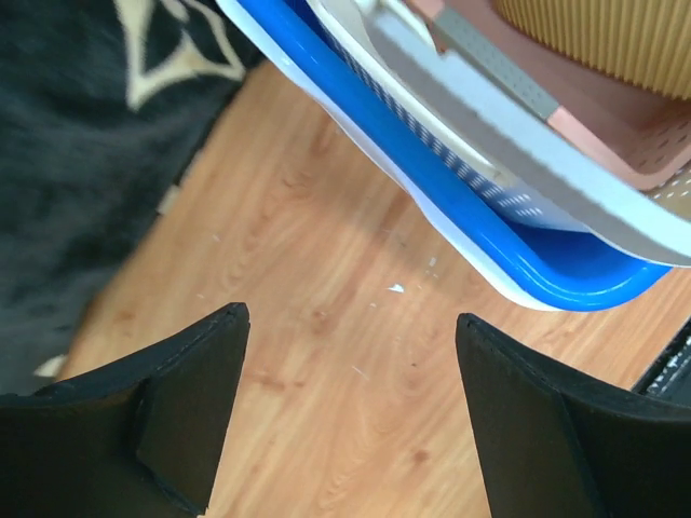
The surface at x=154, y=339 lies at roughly 18 in from the camera.
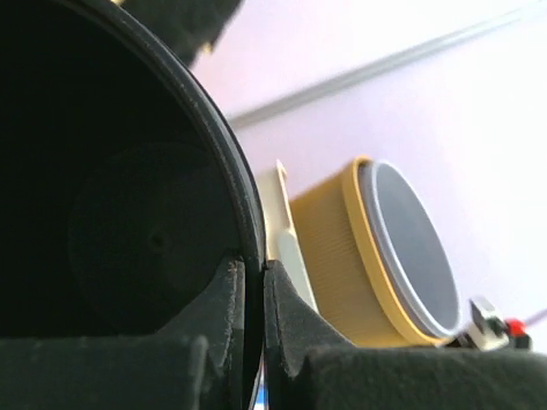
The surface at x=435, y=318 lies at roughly 22 in from the camera.
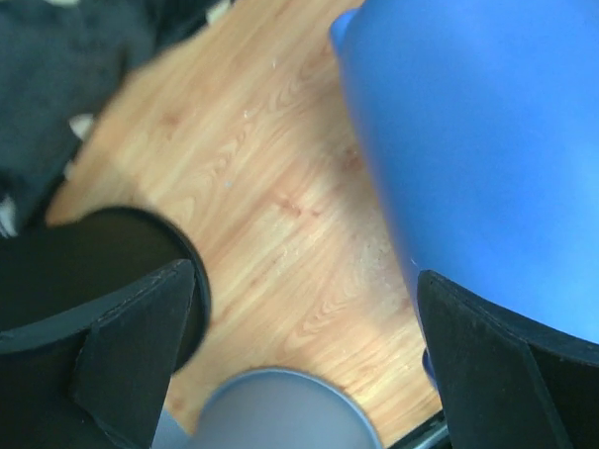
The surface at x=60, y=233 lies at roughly 15 in from the camera.
